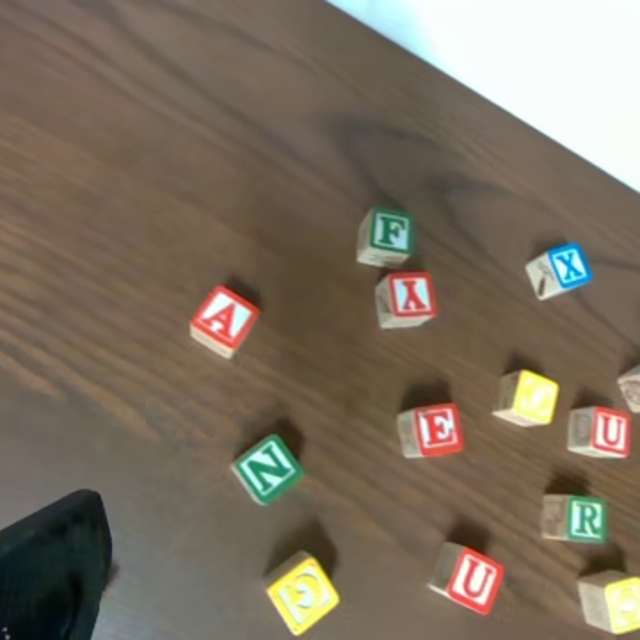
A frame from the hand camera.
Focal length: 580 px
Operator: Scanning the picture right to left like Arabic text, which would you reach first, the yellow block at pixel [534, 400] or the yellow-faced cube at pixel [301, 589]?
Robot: the yellow block
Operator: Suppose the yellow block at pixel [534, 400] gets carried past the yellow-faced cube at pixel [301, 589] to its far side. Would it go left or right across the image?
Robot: left
